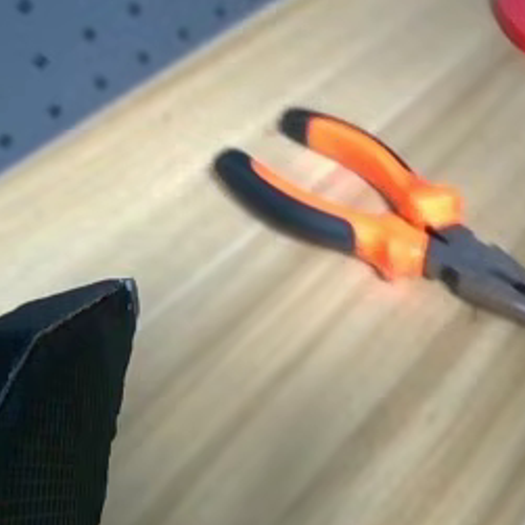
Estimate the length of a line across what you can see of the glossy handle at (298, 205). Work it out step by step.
Physical size ~ 8.8 cm
Edges: (215, 168), (423, 261)
Apparent size = sqrt((423 - 215)**2 + (261 - 168)**2) = 228 px
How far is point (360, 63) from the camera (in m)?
0.380
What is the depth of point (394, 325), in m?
0.283
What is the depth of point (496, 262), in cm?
28.9
